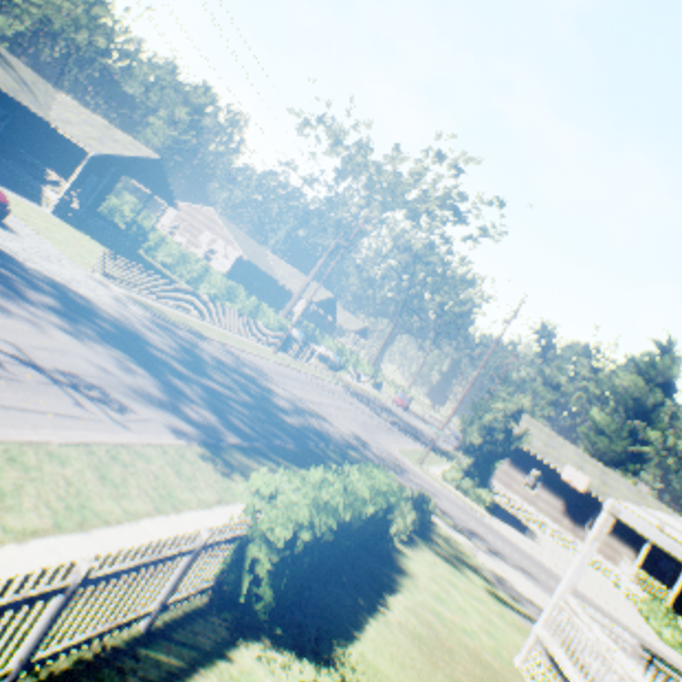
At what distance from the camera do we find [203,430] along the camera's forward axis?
18.9 metres

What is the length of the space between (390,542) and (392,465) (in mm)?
16985

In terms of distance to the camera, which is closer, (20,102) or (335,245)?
(20,102)

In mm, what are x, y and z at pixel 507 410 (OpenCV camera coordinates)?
(9689, 3612, 42982)

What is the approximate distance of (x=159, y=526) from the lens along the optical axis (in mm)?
11521

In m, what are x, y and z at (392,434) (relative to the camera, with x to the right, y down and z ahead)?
(3.55, 5.98, 51.48)

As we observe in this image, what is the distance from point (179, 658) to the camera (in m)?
8.93

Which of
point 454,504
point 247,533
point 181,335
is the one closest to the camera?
point 247,533

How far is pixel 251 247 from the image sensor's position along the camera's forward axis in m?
75.2

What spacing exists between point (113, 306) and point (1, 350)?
12369 mm

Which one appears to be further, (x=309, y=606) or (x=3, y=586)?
(x=309, y=606)

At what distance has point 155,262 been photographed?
56.3 m

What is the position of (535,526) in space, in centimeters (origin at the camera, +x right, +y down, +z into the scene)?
(1415, 1285, 5526)

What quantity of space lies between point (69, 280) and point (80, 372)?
33.3 feet

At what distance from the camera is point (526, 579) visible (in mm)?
30552

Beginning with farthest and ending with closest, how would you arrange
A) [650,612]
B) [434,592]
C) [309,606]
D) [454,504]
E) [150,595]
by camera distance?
[650,612] > [454,504] > [434,592] > [309,606] > [150,595]

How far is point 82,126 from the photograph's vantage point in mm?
43696

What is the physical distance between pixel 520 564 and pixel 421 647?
19.9m

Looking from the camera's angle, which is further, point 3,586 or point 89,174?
point 89,174

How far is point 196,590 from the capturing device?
10.0 metres

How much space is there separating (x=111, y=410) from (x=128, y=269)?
60.4 ft

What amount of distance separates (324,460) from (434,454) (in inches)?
1310

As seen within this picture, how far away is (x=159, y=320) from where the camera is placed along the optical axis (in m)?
30.6
